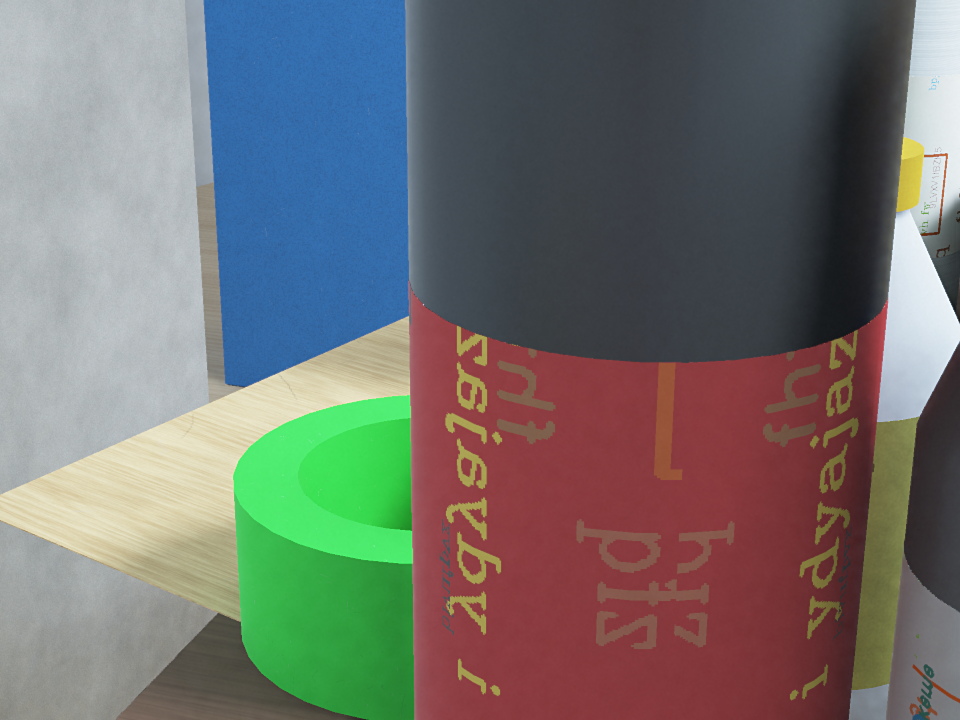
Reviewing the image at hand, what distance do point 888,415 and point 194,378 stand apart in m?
0.773

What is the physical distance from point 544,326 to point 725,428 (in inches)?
1.35

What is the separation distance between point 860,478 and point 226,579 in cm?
26.8

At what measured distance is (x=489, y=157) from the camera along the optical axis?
276mm

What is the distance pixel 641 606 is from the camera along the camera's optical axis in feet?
0.963

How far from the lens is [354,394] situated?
2.182ft

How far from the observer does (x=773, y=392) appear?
283 millimetres

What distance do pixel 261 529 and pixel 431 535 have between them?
15.0 cm

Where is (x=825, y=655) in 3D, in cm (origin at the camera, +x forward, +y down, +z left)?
(31.4, 5.4, -6.3)

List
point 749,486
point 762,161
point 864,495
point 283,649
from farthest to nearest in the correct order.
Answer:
point 283,649
point 864,495
point 749,486
point 762,161

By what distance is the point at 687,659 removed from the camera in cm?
29.8

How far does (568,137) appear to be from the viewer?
10.51 inches

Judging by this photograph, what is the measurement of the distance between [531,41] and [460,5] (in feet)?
0.050

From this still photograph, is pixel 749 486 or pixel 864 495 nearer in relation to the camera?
pixel 749 486

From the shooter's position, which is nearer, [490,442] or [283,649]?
[490,442]

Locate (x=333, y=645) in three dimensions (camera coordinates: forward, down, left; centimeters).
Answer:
(45.2, 7.5, 3.9)

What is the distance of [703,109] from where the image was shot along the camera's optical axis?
262mm

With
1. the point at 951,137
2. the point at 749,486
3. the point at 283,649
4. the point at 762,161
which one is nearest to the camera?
the point at 762,161

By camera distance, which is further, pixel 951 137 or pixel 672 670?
pixel 951 137

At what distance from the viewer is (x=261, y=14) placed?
2.508m

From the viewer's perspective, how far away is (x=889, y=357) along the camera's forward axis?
16.13 inches

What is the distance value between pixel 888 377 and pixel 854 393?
119mm

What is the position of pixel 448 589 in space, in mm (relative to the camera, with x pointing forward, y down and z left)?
(314, 42, 6)
